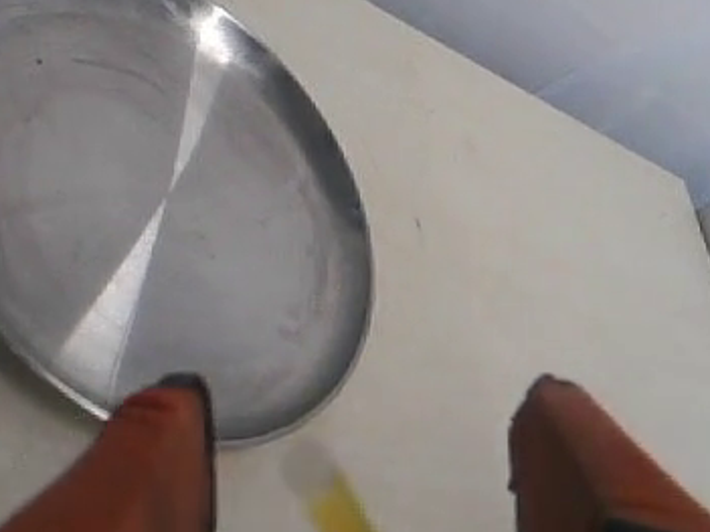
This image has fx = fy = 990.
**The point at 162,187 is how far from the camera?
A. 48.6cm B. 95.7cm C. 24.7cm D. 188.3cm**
A

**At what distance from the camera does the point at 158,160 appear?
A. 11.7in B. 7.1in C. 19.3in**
C

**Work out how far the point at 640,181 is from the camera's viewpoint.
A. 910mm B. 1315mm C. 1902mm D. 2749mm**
A

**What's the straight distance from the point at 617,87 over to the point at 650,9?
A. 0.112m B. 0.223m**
A

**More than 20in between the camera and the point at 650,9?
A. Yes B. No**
A

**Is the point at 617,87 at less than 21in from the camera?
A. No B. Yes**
A

